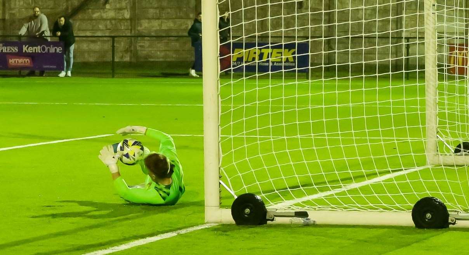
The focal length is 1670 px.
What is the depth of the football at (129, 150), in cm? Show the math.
Edge pixels: (116, 150), (144, 150)
Physical size ≈ 21.7 cm
Size in the image = 144 − 116 = 28 px
Depth = focal length × physical size / size in the image = 1670 × 21.7 / 28 = 1294.2 cm
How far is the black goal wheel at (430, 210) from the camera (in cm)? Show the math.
Edge pixels: (411, 214), (449, 214)
Physical size ≈ 24.9 cm
Size in the image = 449 − 411 = 38 px
Depth = focal length × physical size / size in the image = 1670 × 24.9 / 38 = 1094.3 cm
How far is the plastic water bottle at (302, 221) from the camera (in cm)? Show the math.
Edge pixels: (289, 221), (316, 221)
Physical size ≈ 18.4 cm
Size in the image = 316 − 289 = 27 px
Depth = focal length × physical size / size in the image = 1670 × 18.4 / 27 = 1138.1 cm
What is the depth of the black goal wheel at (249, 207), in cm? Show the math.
Edge pixels: (230, 210), (267, 210)
Physical size ≈ 24.8 cm
Size in the image = 267 − 230 = 37 px
Depth = focal length × physical size / size in the image = 1670 × 24.8 / 37 = 1119.4 cm
